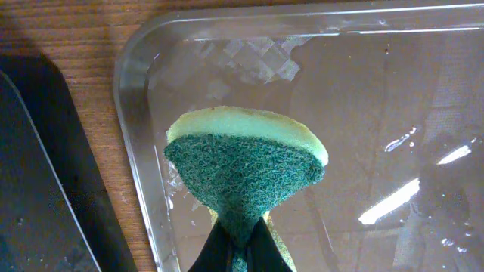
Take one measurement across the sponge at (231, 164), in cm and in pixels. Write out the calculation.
True size ≈ 4.1 cm
Edge pixels: (195, 196), (286, 117)
Size in the image = sqrt((286 - 195)^2 + (196 - 117)^2) = 121 px
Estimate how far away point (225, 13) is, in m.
0.13
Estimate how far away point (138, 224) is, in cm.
21.1
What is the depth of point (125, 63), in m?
0.14
